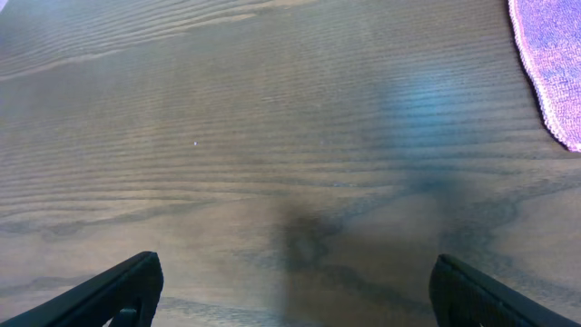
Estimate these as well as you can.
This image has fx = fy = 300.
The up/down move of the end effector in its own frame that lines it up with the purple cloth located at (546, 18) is 7.3 centimetres up.
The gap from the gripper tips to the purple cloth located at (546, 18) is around 22.5 centimetres.
